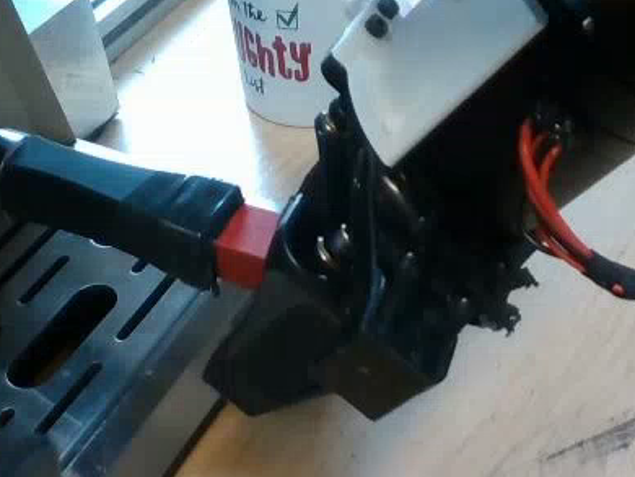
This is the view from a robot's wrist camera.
Checking: how far is the white mug at (292, 28) from my camera right now? 52.0 cm
Is it the case that the slotted drip tray at (15, 354) is closer to the camera than the pale block at (64, 61)? Answer yes or no. yes
How far is pixel (197, 303) located from the white mug at (292, 28)? 18.8 cm
Pixel (380, 134) is how far from the camera? 22.5 cm
please estimate depth for pixel (448, 316) 21.4 cm
Compute the depth of pixel (363, 288) in camera coordinates. 20.7 cm
From where the camera stands, is pixel (634, 217) or pixel (199, 241) closer? pixel (199, 241)
Out of pixel (197, 303) and pixel (175, 18), which is closer in? pixel (197, 303)
